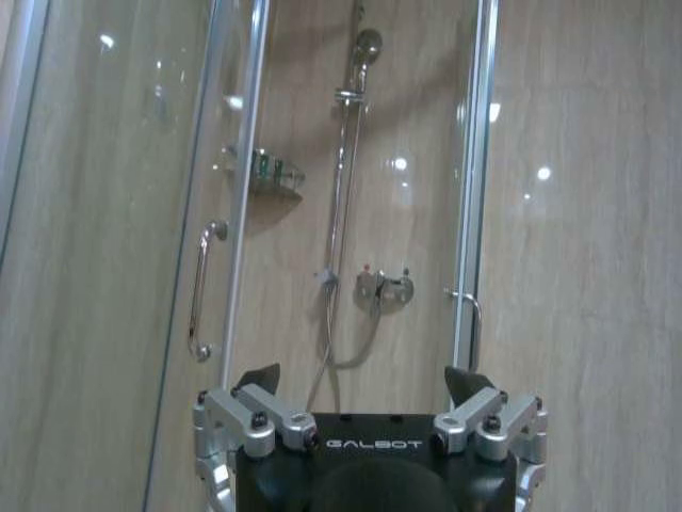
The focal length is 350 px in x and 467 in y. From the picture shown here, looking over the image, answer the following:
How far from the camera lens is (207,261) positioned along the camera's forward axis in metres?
0.466

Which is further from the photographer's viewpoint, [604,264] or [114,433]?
[604,264]

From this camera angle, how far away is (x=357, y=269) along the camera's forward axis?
119.1 cm

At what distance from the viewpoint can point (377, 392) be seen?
44.00 inches

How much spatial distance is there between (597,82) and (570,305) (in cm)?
54.6

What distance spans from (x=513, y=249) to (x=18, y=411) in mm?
1239

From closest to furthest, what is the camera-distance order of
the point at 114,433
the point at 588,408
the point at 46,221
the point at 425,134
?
the point at 46,221 → the point at 114,433 → the point at 588,408 → the point at 425,134

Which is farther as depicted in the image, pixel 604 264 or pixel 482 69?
pixel 604 264

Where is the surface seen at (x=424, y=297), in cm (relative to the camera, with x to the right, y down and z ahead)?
(26.1, 8.8, 113.6)

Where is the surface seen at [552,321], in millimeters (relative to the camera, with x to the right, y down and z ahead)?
(638, 139, 1060)

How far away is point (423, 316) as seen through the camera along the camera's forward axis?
44.38 inches

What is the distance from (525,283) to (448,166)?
0.378m

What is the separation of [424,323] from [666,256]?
71.6 cm

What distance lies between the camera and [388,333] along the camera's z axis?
3.735ft

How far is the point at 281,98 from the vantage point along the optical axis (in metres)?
1.340

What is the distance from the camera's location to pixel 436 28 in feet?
4.106

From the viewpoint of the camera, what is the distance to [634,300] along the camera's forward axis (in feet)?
3.349

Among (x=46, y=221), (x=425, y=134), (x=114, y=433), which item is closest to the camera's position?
(x=46, y=221)

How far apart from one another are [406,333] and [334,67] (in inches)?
30.85

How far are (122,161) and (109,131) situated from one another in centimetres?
5.4

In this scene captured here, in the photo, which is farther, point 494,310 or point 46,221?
point 494,310

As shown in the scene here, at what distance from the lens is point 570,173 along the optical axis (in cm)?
109.7

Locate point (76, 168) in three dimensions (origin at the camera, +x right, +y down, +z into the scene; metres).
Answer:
(-0.529, -0.138, 0.679)
